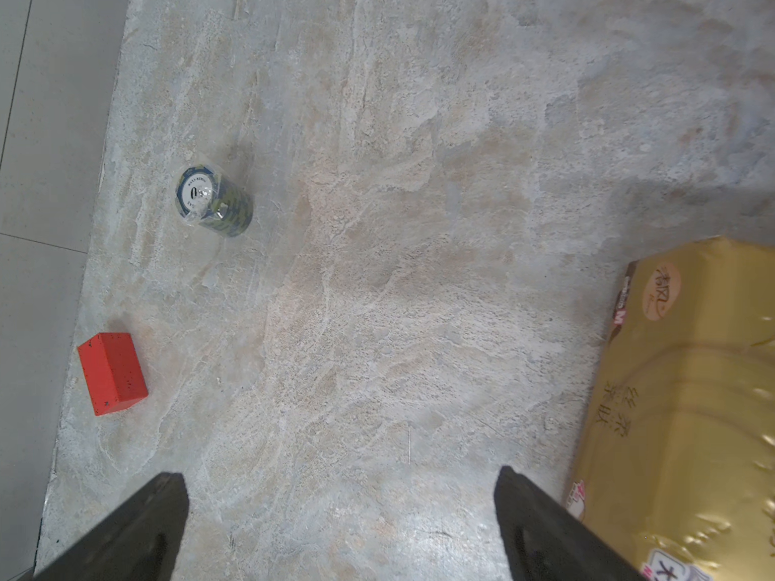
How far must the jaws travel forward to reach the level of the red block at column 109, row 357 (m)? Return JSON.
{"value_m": 0.161}
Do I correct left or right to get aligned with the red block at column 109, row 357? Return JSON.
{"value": "left"}
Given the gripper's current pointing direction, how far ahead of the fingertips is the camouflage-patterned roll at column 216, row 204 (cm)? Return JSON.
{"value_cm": 17.2}
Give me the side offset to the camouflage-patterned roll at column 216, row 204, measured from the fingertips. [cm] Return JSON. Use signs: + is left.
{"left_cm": 8.8}
